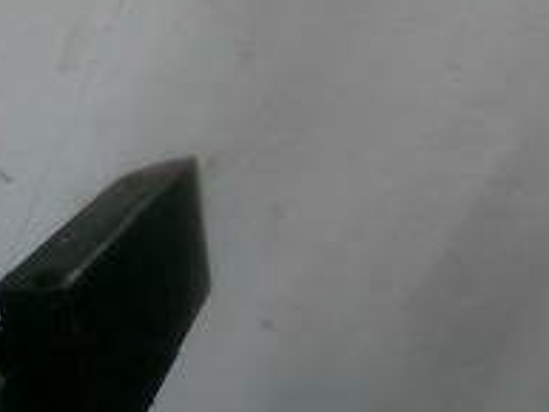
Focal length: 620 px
Input: Guess how far the spot at (x=106, y=46) is from the lens. (Unit: cm) Use a full sentence.
Output: The spot at (x=106, y=46) sits 17.7 centimeters from the camera.
Input: does the spot at (x=376, y=166) sit further than 33 centimeters away from the lens
Output: No.
Input: Is it more than 30 centimeters from the camera to the spot at (x=75, y=129)?
Output: No.
Input: What's the distance from my viewpoint to the spot at (x=243, y=80) in cm? Use a full sentence.
Output: The depth of the spot at (x=243, y=80) is 16.7 centimeters.
Input: If I'm looking through this camera, how far away is the spot at (x=106, y=322) in cm? Use a full sentence.
Output: From the lens, the spot at (x=106, y=322) is about 7.9 centimeters away.
